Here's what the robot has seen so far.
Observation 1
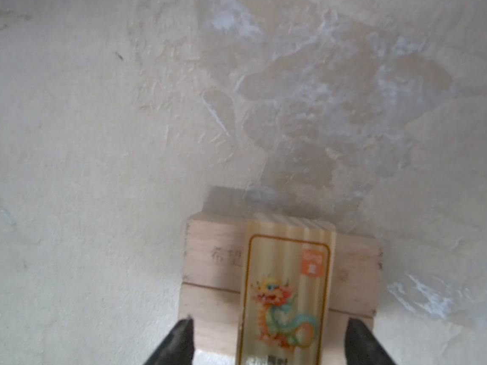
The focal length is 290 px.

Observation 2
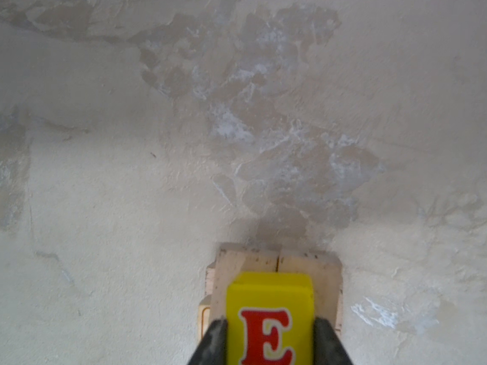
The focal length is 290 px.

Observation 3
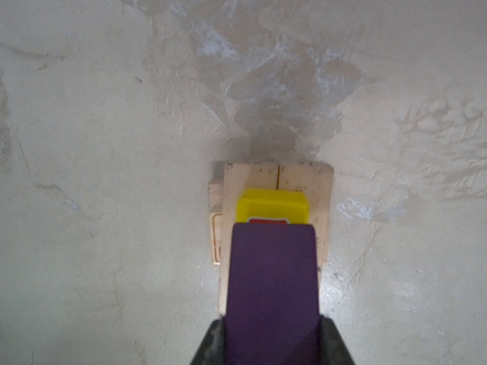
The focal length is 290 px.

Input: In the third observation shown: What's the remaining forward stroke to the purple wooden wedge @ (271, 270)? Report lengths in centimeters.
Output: 1.0cm
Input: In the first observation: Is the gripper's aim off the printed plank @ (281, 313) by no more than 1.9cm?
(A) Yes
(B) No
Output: (A) Yes
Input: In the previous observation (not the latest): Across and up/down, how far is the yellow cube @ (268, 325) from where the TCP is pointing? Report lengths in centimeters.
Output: right by 0.0cm, up by 1.0cm
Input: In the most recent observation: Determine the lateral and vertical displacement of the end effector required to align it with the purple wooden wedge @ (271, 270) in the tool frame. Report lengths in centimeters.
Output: right by 0.2cm, up by 1.9cm
